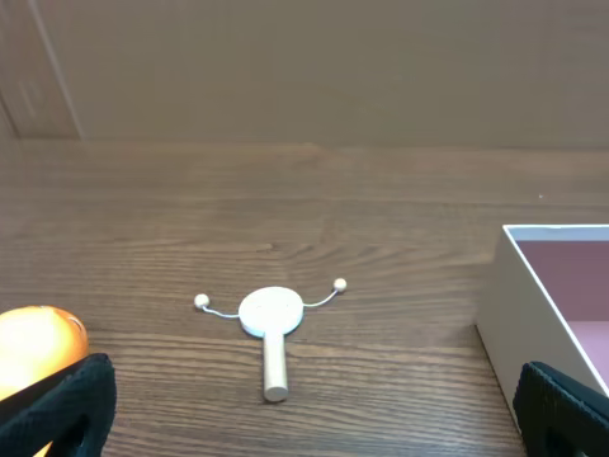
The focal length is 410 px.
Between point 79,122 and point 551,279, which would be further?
point 79,122

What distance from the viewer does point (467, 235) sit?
0.411 meters

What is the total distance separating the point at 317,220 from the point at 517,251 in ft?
0.748

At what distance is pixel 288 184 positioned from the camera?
0.509 meters

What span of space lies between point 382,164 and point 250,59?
0.745ft

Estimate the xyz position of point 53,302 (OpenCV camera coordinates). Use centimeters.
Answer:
(-21.2, 6.3, 35.3)

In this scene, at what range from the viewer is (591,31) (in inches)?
19.25

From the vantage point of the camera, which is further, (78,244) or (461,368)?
(78,244)

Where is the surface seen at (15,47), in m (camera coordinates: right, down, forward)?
(-0.405, -0.254, 0.588)

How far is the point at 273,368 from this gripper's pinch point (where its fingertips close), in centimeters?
18.7

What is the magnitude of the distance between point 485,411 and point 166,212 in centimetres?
36.6

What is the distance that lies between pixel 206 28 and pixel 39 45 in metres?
0.243

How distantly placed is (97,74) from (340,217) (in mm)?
422

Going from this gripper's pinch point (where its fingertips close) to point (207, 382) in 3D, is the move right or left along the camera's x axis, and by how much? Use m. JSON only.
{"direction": "left", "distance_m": 0.068}

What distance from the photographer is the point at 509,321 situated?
0.256 meters

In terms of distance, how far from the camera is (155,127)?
24.83 inches

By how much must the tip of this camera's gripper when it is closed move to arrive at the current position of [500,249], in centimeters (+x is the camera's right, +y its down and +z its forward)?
(12.9, -2.0, 17.5)

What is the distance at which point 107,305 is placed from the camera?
0.347m

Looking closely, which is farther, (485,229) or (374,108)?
(374,108)

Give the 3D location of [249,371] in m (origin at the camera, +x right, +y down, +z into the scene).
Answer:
(-0.038, 0.099, 0.288)

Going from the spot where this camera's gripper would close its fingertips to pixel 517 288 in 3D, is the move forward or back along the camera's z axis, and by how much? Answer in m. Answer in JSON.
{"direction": "forward", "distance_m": 0.151}

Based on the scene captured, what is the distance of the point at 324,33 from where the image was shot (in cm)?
52.8

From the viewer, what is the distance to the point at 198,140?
632 millimetres

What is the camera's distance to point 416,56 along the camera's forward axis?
529 millimetres

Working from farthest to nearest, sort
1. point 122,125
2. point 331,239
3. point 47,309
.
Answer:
point 122,125 → point 331,239 → point 47,309

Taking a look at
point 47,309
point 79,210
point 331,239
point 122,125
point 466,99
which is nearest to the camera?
point 47,309

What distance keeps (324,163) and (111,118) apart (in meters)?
0.336
